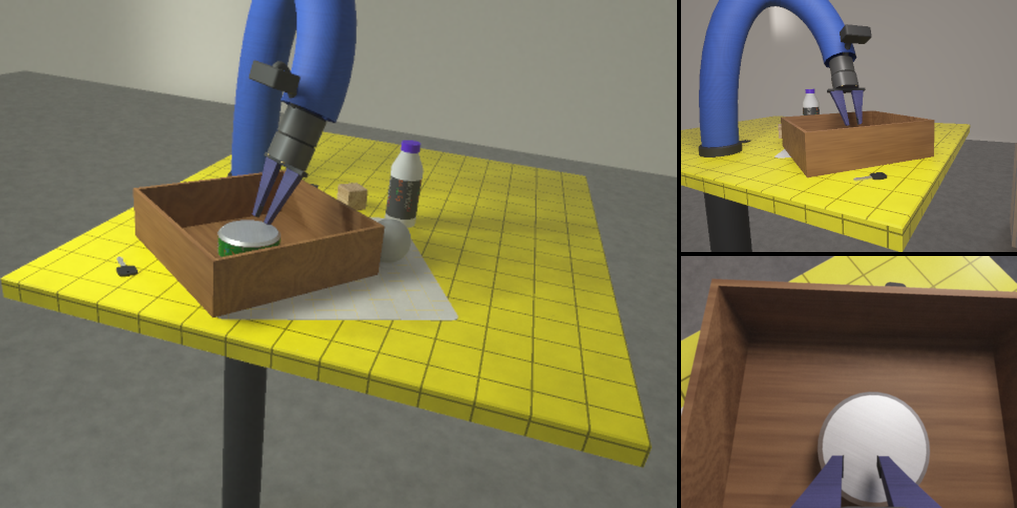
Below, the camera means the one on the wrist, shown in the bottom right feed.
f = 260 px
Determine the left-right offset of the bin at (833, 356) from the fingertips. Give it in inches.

Left: 0.9 inches.

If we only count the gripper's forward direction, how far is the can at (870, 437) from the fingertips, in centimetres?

2.4 centimetres.

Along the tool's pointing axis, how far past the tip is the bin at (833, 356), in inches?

3.5 inches.

